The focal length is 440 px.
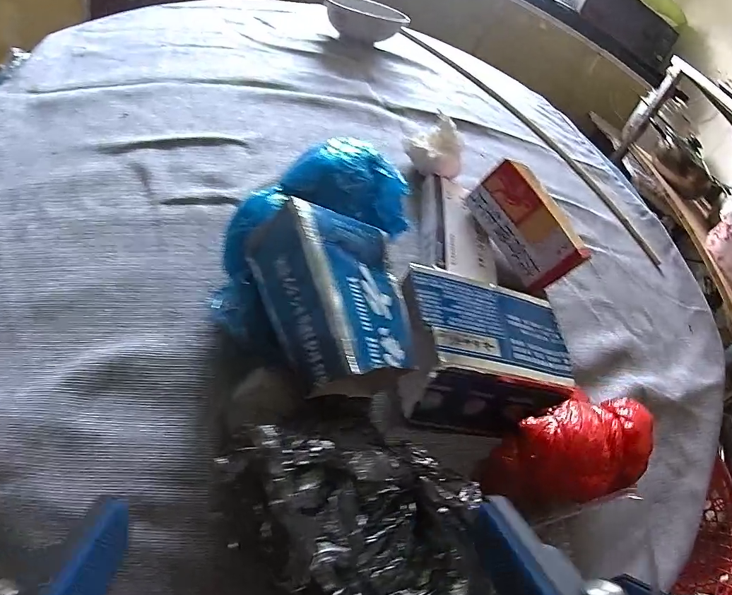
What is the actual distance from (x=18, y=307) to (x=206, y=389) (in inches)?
4.39

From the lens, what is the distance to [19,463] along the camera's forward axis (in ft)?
0.412

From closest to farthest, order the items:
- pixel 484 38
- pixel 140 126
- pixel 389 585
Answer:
pixel 389 585, pixel 140 126, pixel 484 38

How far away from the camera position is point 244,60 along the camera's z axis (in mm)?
402

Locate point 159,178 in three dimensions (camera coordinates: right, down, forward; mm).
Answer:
(-129, -82, 252)

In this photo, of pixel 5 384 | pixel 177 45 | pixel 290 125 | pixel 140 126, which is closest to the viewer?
pixel 5 384

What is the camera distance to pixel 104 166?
0.246 metres

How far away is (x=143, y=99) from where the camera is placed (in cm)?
30.9

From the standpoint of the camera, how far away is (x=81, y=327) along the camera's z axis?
6.88 inches

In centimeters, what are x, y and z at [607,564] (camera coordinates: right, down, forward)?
(15.2, 14.4, 19.2)

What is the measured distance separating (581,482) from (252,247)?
17.3cm

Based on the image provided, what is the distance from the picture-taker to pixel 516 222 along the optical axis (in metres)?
0.274

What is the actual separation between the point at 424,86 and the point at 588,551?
0.500m

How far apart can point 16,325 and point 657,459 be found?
0.416 metres

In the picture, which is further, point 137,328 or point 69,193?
point 69,193

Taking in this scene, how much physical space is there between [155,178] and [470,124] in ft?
1.148

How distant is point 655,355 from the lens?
0.330m

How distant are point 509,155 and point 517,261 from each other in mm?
217

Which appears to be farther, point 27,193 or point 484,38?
point 484,38

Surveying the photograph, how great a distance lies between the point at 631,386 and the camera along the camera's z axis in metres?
0.282

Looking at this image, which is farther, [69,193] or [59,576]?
[69,193]

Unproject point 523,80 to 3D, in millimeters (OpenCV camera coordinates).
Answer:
(617, -838, 1432)

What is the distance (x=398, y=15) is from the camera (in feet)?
1.767
